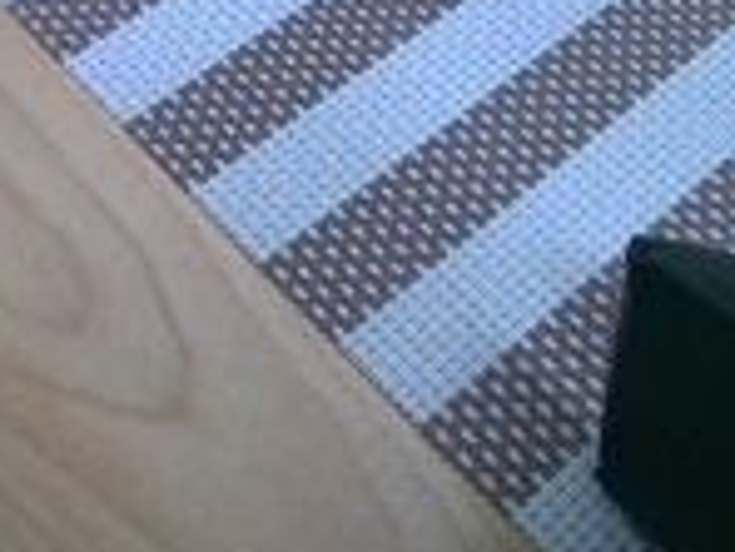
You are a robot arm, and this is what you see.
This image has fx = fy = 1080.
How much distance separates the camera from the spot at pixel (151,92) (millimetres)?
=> It's roughly 122 millimetres from the lens.
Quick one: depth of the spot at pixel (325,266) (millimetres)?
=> It's about 116 millimetres away.
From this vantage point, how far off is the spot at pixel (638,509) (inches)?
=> I'd say 4.2 inches.
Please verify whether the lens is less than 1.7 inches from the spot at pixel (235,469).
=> No
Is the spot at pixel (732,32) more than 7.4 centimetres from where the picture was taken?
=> Yes
